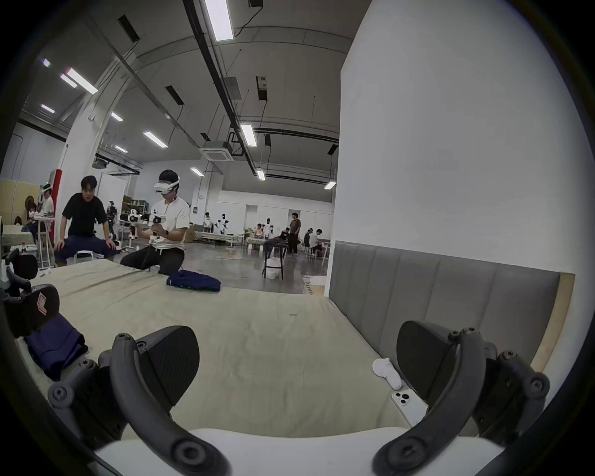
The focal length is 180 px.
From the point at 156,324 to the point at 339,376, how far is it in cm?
64.6

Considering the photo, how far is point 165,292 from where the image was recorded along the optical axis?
746 millimetres

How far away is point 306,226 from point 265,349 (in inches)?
317.96

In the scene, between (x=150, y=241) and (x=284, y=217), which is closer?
(x=150, y=241)

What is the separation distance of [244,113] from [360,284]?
7052 millimetres

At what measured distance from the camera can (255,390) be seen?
0.320m

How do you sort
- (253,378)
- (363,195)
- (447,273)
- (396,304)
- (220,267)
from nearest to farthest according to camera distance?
1. (447,273)
2. (253,378)
3. (396,304)
4. (363,195)
5. (220,267)

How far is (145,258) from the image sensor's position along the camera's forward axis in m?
1.137

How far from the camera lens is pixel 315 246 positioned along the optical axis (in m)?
7.379

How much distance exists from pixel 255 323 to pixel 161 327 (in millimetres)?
381

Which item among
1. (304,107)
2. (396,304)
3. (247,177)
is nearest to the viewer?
(396,304)

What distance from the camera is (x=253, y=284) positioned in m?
2.782

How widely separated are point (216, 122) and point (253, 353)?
802.7 cm

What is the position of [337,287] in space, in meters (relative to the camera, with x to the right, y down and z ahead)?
(0.233, 0.290, 1.001)

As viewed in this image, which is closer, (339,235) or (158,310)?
(158,310)

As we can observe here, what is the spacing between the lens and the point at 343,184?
1450mm

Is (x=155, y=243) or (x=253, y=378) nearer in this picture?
(x=253, y=378)

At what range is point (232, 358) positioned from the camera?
429 millimetres

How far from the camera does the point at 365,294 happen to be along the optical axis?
671 mm

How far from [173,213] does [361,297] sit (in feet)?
5.154

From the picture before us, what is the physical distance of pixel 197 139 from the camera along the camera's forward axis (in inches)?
268.90

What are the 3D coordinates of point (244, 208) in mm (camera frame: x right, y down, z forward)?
(-2579, -1467, 8166)

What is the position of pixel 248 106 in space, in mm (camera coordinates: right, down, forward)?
(-1754, -4696, 4995)
